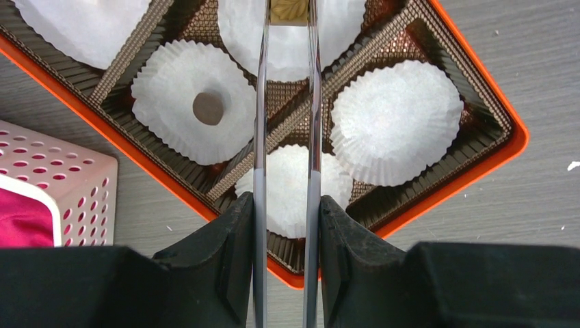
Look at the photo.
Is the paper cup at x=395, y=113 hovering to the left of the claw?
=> no
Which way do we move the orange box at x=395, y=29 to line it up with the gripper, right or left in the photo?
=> left
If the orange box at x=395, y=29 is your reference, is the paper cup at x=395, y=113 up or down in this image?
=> down
